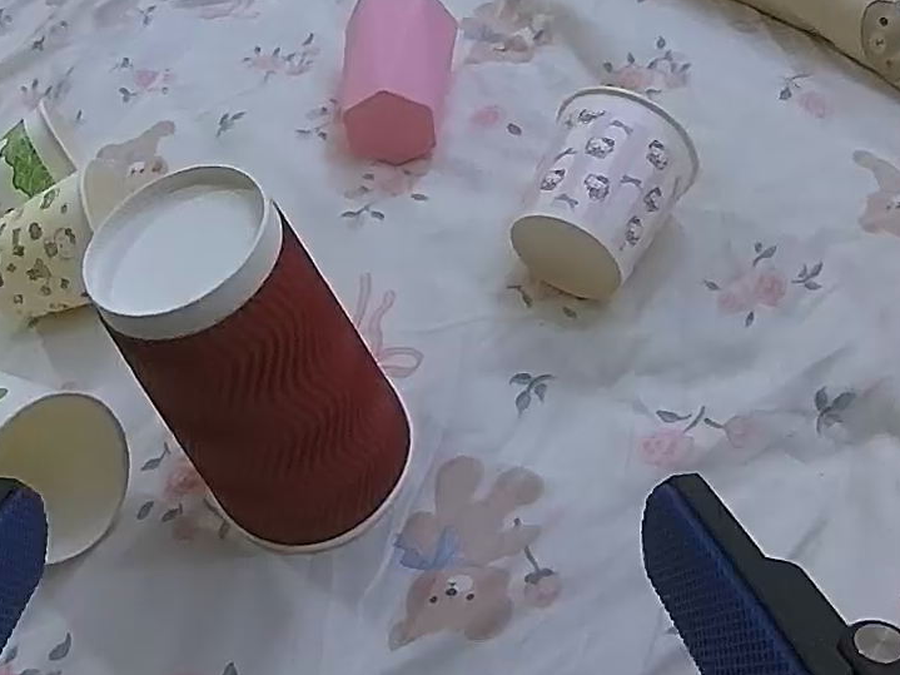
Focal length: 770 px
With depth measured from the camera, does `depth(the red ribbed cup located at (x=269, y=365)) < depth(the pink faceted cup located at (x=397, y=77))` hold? yes
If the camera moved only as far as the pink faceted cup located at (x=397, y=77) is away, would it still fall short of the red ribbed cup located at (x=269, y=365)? no
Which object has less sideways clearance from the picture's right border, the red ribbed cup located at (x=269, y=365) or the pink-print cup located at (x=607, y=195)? the pink-print cup
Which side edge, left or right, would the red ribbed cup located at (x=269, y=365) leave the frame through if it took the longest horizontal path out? right
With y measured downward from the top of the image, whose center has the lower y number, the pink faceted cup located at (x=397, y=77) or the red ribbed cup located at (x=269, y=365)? the pink faceted cup
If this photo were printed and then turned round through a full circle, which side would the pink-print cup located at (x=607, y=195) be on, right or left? right
